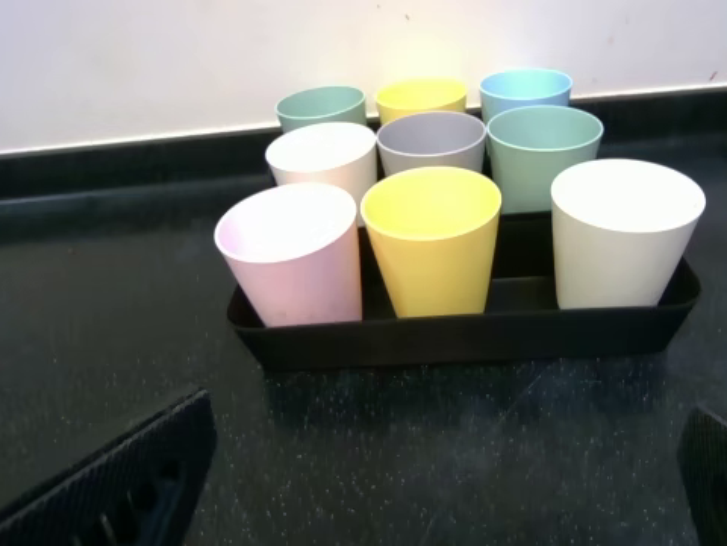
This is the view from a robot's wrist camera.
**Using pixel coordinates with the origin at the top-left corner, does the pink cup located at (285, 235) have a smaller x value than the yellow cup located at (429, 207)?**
yes

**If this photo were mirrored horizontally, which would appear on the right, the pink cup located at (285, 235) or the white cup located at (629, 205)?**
the pink cup

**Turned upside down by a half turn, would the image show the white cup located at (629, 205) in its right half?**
no

